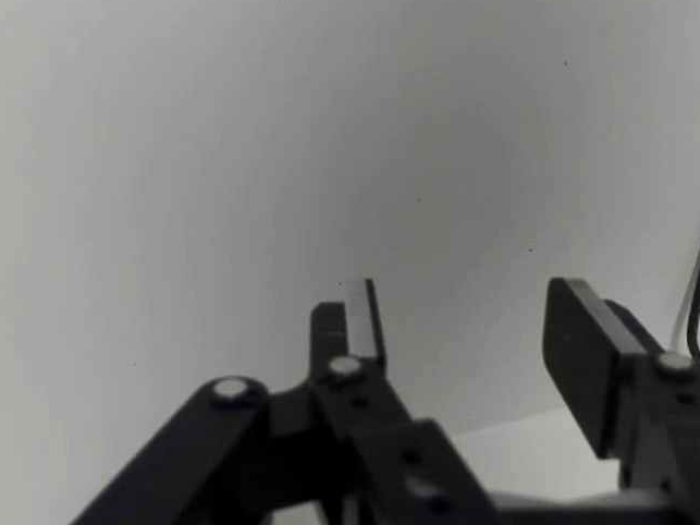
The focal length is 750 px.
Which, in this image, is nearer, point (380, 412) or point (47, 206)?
point (380, 412)

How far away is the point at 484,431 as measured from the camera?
57.4 centimetres

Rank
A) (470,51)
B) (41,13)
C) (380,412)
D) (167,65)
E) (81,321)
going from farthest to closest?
(81,321) → (470,51) → (167,65) → (41,13) → (380,412)

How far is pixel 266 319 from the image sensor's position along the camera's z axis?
0.477 m

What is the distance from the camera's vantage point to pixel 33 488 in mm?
525

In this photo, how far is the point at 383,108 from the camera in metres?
0.408

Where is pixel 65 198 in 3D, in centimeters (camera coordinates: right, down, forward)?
(-15.7, -3.5, 40.4)

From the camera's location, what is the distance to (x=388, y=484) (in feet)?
0.297

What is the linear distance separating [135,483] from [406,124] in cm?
34.1

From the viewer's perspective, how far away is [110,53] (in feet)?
1.192

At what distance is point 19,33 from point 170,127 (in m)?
0.086

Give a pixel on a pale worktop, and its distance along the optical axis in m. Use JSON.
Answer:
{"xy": [120, 86], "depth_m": 0.374}

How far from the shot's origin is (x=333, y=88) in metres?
0.396

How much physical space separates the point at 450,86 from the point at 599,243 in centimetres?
15.8

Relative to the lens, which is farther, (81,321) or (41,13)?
(81,321)

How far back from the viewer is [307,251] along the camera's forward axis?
0.452 meters

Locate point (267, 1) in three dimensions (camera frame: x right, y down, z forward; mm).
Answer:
(-41, -129, 363)

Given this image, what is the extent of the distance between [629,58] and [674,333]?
0.224 meters
